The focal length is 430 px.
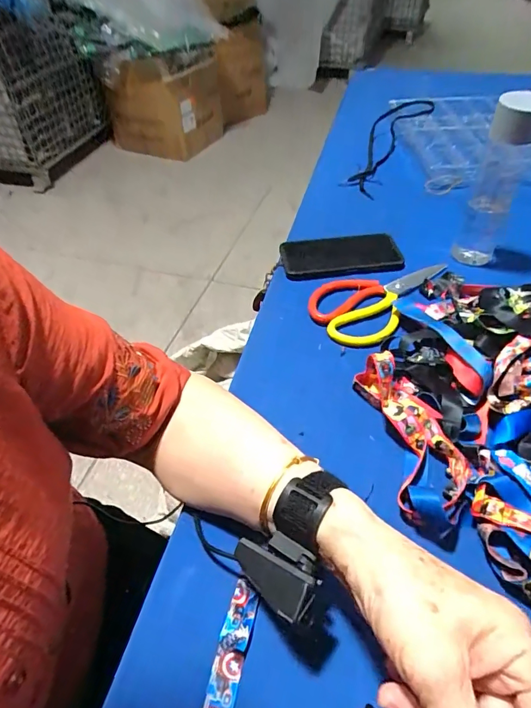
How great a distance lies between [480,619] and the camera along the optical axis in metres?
0.216

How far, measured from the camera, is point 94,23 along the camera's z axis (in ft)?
6.312

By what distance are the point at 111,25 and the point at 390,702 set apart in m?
2.493

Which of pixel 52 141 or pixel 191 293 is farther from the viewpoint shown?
pixel 52 141

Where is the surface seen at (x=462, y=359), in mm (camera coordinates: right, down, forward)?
(200, 6, 437)

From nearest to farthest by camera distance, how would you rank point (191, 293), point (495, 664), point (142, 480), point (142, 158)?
1. point (495, 664)
2. point (142, 480)
3. point (191, 293)
4. point (142, 158)

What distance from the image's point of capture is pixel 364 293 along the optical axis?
1.833 ft

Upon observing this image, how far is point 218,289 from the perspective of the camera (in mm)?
1769

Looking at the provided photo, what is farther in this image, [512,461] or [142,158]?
[142,158]

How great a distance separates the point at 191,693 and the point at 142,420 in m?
0.191

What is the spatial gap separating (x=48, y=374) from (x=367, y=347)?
0.335 m

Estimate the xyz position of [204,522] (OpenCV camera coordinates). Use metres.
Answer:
(-0.052, 0.144, 0.366)

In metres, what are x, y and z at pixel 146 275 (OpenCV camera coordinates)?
(-0.513, -0.338, 1.843)

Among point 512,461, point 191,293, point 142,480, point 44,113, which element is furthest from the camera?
point 44,113

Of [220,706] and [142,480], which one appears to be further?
[142,480]

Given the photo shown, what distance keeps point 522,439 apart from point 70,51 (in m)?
2.430

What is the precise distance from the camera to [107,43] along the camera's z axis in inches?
76.35

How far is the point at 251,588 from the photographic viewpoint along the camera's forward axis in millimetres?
330

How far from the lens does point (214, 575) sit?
1.112 feet

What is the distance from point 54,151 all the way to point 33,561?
7.528 feet

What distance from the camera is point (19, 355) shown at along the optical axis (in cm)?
26.2

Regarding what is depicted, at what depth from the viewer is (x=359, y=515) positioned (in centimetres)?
27.1

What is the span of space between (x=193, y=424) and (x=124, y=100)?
224.0 centimetres
